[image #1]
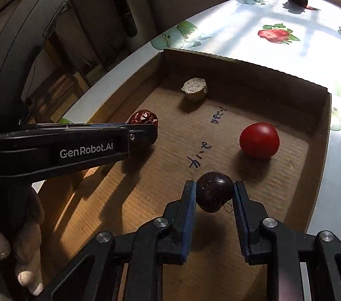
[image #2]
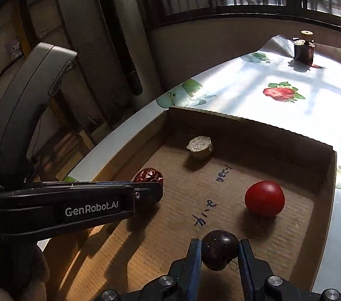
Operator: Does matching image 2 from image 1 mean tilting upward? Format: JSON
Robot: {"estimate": "yes"}
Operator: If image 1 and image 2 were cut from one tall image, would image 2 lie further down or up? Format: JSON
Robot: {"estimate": "up"}
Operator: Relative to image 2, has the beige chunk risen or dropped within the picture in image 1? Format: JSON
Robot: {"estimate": "risen"}
